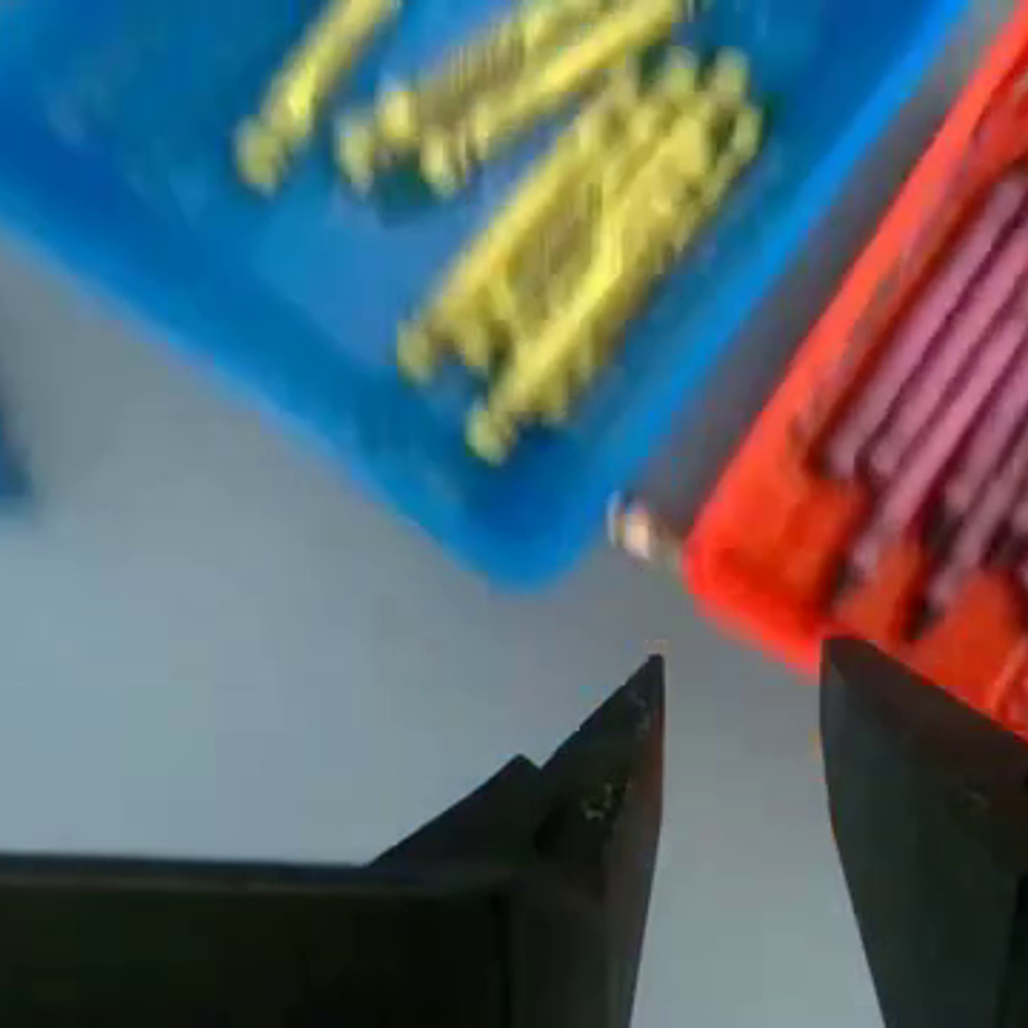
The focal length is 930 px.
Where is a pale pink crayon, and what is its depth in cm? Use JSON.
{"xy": [915, 338], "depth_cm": 20.8}
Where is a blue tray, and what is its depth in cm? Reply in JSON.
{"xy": [84, 112], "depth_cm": 14.5}
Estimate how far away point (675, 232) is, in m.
0.198
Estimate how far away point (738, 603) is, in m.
0.161
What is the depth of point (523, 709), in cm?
20.5
